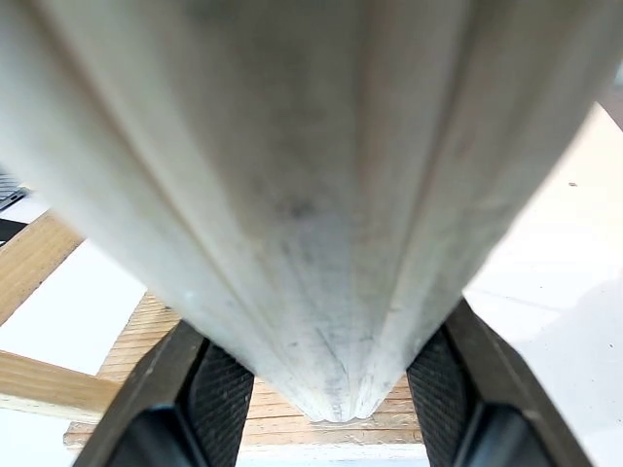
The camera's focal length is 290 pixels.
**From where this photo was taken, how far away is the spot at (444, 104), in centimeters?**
3.6

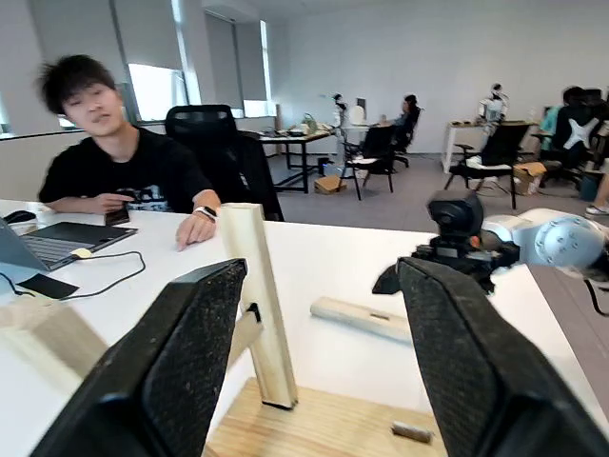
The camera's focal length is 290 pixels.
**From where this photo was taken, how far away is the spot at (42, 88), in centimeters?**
78.0

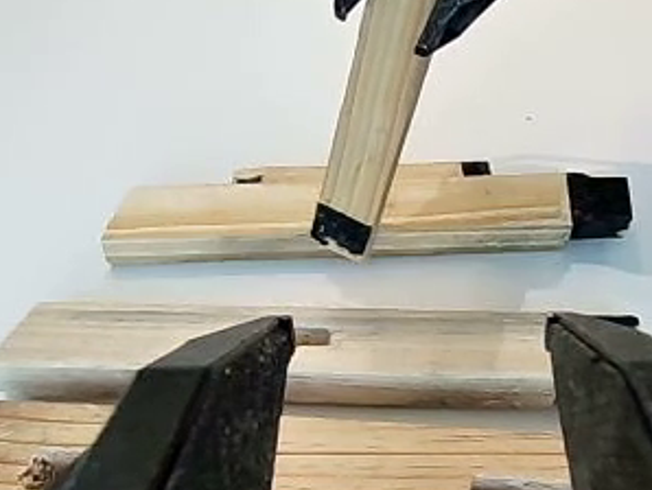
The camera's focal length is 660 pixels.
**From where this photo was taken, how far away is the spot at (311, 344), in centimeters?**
25.3

